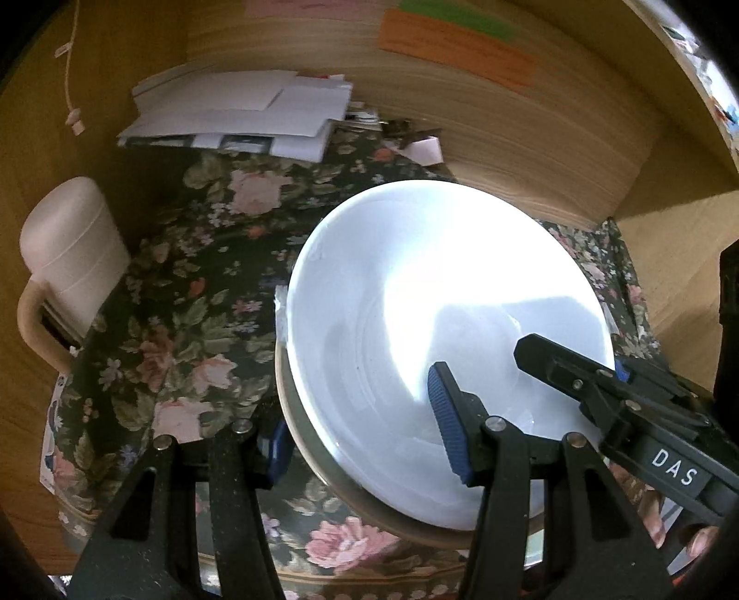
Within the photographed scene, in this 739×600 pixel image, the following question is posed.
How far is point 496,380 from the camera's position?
0.132 meters

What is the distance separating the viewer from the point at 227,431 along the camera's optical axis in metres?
0.069

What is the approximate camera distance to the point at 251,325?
0.710 feet

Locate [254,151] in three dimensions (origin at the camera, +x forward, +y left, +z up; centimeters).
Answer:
(18.3, 8.7, 11.1)

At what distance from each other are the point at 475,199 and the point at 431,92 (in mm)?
275

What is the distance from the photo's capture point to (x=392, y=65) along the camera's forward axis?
0.266 metres

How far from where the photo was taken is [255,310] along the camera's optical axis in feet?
0.742

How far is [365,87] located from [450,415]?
371 millimetres

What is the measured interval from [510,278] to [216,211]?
0.264m

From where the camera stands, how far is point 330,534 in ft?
0.439

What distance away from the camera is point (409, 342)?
130 mm

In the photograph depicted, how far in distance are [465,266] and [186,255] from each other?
0.262 m

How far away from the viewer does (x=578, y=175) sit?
1.181ft

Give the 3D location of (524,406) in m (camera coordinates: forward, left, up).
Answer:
(0.122, -0.079, -0.056)

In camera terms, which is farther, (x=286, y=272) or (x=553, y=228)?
(x=553, y=228)

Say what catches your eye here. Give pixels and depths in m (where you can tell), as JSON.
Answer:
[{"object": "dark floral cloth", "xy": [184, 333], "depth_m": 0.198}, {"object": "cream jug", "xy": [69, 249]}, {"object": "white bowl", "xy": [415, 300], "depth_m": 0.138}]

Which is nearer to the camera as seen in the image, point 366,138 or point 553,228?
point 366,138

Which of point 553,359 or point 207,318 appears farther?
point 207,318
